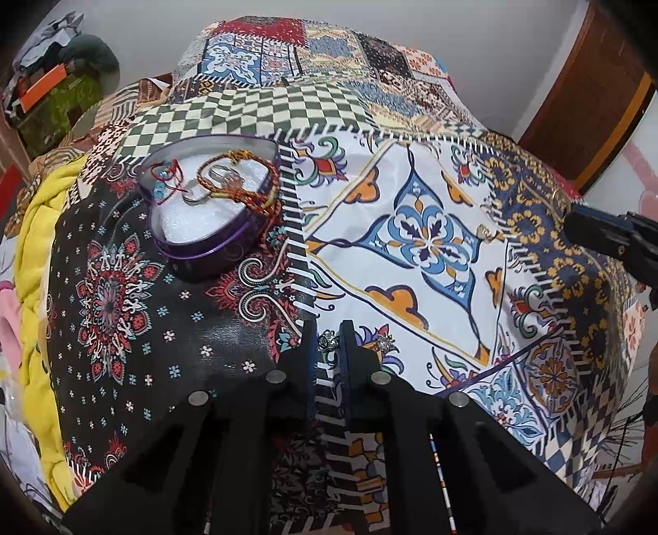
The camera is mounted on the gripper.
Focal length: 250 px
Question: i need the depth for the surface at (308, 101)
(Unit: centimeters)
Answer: 20.2 centimeters or so.

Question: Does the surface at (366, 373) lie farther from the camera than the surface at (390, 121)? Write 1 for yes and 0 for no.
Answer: 0

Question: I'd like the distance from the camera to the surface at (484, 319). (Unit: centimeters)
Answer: Roughly 14.5 centimeters from the viewpoint.

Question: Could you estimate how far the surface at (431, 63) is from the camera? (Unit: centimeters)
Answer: The surface at (431, 63) sits about 54.8 centimeters away.

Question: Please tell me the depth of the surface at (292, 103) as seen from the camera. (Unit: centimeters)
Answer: Estimated at 19.7 centimeters.

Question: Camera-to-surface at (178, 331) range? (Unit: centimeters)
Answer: The surface at (178, 331) sits about 10.9 centimeters away.

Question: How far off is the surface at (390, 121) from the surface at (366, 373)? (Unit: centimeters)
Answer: Estimated: 23.4 centimeters.

